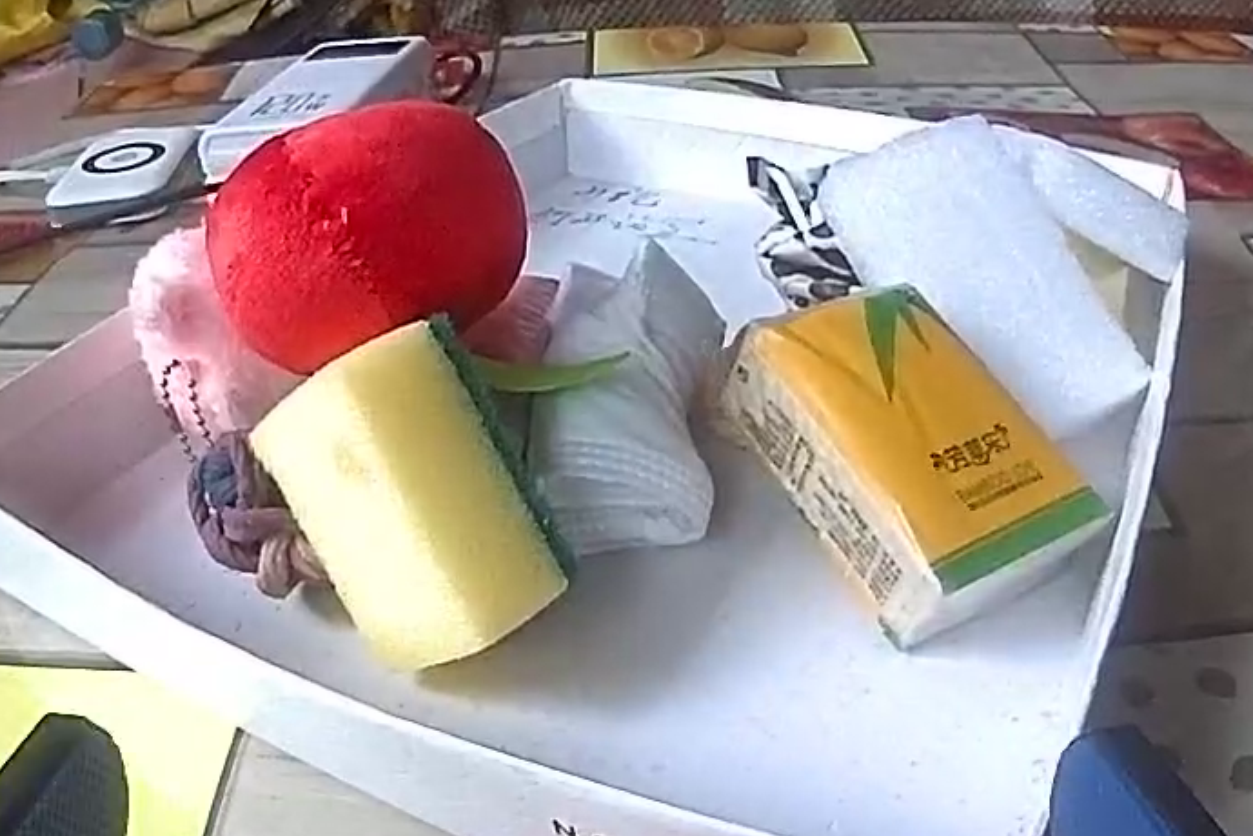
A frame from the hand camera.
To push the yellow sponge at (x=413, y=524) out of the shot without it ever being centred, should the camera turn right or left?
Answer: right
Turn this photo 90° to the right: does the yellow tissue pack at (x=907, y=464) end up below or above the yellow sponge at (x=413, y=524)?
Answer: below
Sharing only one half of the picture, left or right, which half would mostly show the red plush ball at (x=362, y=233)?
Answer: left
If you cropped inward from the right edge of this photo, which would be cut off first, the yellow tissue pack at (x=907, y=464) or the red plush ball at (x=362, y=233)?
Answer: the yellow tissue pack
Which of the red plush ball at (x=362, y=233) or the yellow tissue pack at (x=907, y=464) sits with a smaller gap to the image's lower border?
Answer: the yellow tissue pack
